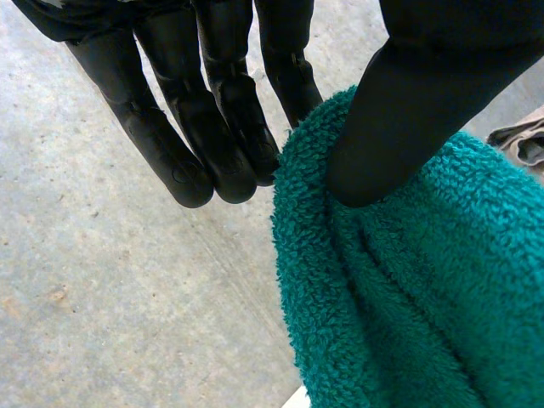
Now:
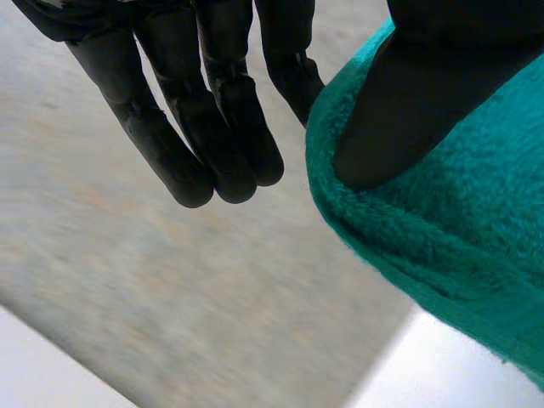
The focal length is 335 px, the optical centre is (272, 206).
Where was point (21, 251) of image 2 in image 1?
out of view
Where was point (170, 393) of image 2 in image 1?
out of view
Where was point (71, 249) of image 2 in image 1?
out of view
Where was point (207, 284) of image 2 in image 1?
[26, 371]
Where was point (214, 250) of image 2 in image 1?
[50, 331]
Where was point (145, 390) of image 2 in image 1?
out of view
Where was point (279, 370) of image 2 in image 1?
out of view
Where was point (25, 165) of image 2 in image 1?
out of view
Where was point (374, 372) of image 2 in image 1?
out of view
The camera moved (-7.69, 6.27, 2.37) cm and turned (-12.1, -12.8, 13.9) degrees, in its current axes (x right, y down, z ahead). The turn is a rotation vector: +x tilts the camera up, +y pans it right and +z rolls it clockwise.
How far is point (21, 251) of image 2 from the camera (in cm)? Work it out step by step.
Match in image 1: out of view, so can't triangulate
Depth ≈ 53.2 cm
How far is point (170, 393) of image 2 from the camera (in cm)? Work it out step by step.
Match in image 1: out of view, so can't triangulate
Depth ≈ 56.4 cm
